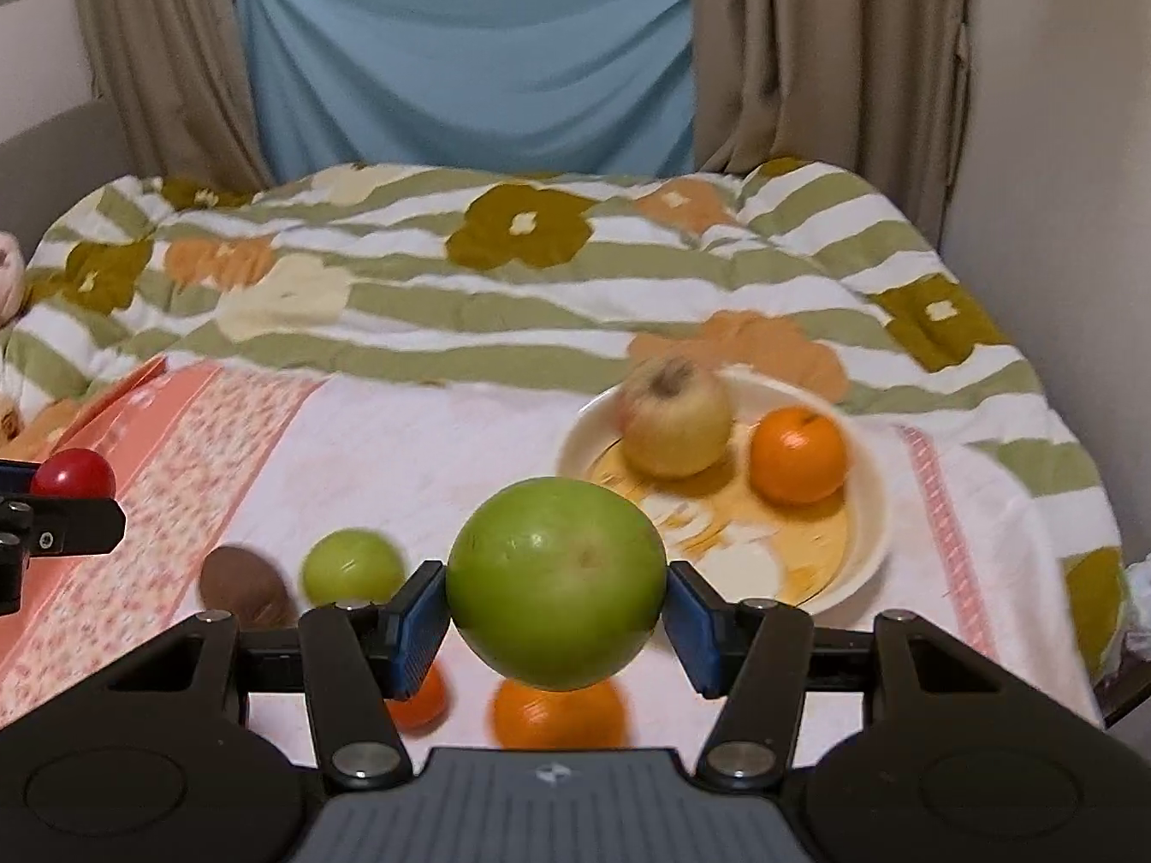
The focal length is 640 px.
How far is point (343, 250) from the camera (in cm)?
106.4
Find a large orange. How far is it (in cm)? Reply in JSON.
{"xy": [796, 458], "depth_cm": 34.0}
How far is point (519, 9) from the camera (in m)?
1.28
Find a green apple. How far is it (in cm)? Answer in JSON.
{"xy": [558, 570], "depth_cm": 12.0}
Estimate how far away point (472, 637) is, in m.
0.13
